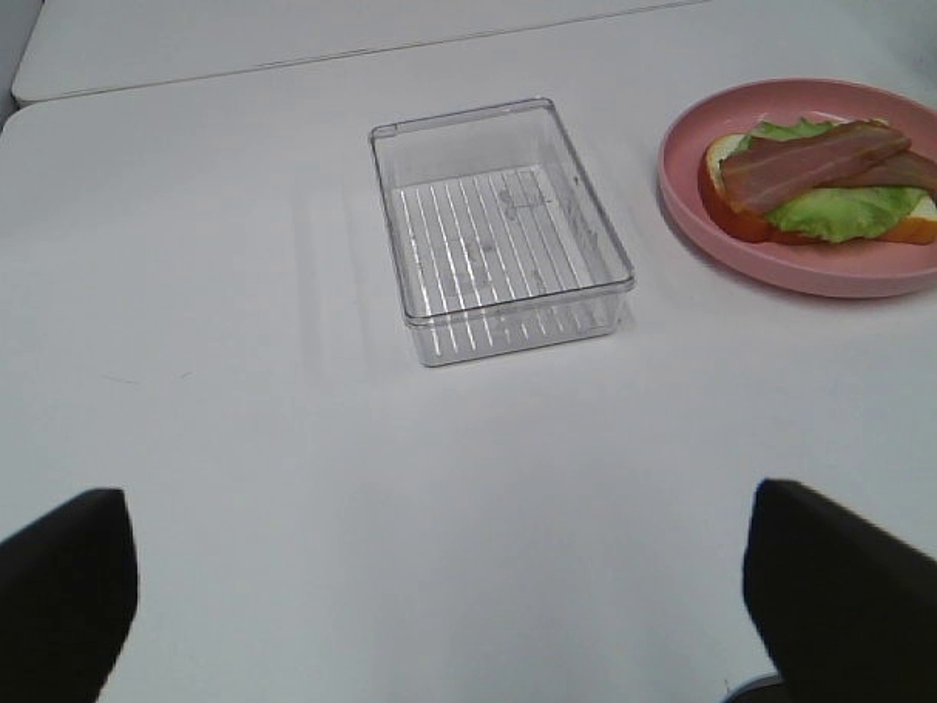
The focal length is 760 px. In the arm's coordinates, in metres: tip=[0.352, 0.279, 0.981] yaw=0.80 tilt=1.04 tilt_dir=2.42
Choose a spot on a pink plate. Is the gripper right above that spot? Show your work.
Pink plate: pixel (860, 269)
Where the gripper would land: below the image
Gap right in the image ≈ 0.245 m
Gap up in the image ≈ 0.279 m
Image right, in the arm's axes = (cos(yaw), sin(yaw)) = (cos(0.80), sin(0.80)) = (0.697, 0.717)
Image up, in the arm's axes = (-sin(yaw), cos(yaw)) = (-0.717, 0.697)
Move = gap right × image right + gap up × image up = 0.245 × (0.697, 0.717) + 0.279 × (-0.717, 0.697) = (-0.029, 0.370) m
New position = tip + move = (0.352, 0.279) + (-0.029, 0.370) = (0.323, 0.649) m
Length of the move = √((-0.029)² + 0.370²) = 0.371 m
Lined up (within 0.02 m)? 0.371 ≥ 0.02, so no
